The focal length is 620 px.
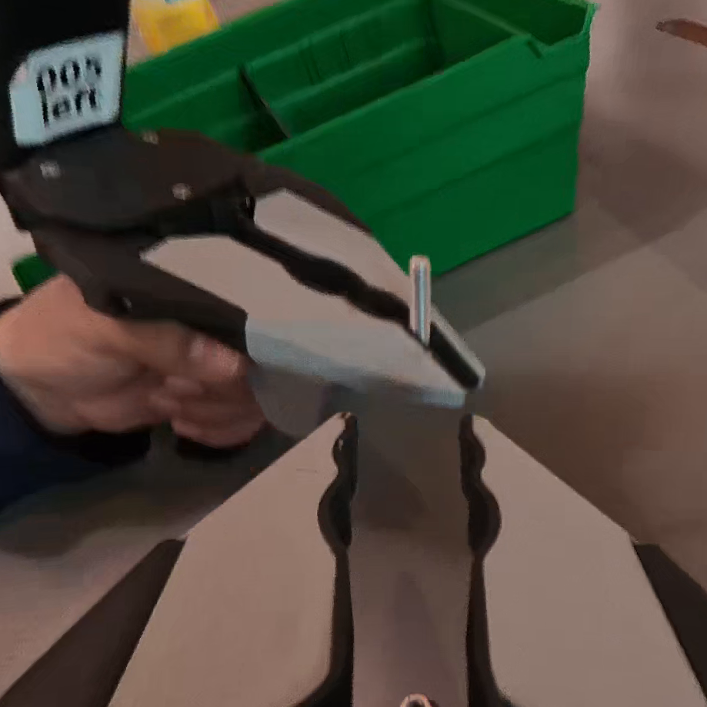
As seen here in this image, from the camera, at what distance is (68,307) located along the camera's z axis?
0.801 ft

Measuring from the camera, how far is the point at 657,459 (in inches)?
9.10

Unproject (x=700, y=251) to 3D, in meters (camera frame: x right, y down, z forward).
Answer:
(0.176, -0.047, 0.313)

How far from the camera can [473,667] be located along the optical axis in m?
0.07

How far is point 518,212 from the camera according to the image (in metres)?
0.36

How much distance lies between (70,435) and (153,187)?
0.447 ft

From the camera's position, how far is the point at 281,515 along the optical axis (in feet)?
0.32

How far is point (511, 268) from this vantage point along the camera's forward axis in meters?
0.35

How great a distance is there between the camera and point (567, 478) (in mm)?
238

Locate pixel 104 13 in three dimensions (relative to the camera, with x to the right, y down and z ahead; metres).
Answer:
(-0.071, -0.095, 0.217)

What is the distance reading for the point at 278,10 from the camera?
0.46 metres

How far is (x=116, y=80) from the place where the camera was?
239mm

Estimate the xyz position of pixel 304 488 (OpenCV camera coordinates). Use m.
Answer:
(-0.008, 0.024, 0.106)
